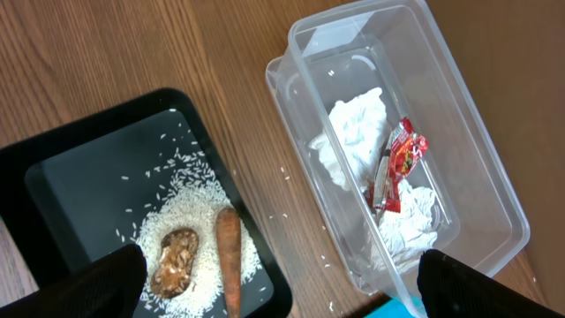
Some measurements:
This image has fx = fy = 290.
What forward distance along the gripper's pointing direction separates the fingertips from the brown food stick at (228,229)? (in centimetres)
16.4 cm
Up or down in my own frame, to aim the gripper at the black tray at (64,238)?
Down
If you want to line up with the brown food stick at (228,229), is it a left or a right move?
Left
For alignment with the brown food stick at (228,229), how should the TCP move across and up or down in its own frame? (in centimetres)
Left: 5.7 cm / down: 12.3 cm
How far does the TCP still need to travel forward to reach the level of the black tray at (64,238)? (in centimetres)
14.4 cm
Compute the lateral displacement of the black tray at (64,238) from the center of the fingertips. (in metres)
Left: 0.214 m
